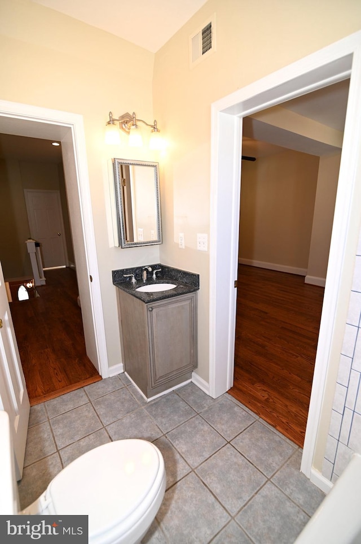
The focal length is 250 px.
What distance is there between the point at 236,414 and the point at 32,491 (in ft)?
4.35

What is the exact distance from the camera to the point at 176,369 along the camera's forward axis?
6.61 ft

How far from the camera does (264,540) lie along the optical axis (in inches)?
44.2

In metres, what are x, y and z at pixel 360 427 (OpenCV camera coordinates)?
(0.83, 0.72, 1.14)

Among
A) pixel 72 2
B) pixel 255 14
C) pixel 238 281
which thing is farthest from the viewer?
pixel 238 281

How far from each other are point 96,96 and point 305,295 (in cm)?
409

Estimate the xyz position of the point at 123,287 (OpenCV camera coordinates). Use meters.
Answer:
(-0.48, 0.13, 2.05)

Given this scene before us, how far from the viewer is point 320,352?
4.02 feet

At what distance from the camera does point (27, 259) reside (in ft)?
19.2

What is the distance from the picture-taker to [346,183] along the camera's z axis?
3.35ft

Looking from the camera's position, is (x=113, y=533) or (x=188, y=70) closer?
(x=113, y=533)

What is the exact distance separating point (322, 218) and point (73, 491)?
16.5ft

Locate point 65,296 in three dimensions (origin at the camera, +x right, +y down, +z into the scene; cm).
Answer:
(-209, 44, 445)

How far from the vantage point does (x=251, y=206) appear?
6465 mm

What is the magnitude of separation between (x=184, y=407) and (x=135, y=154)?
2.10m

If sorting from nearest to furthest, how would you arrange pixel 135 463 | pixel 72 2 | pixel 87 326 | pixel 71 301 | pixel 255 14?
pixel 135 463 < pixel 255 14 < pixel 72 2 < pixel 87 326 < pixel 71 301

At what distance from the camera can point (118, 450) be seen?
1.05m

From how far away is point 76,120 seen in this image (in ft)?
5.91

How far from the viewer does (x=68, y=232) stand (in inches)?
262

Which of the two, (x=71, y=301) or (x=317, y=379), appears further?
(x=71, y=301)

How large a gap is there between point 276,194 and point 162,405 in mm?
5377

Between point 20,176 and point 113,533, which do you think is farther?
point 20,176

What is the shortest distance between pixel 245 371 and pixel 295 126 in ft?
9.07
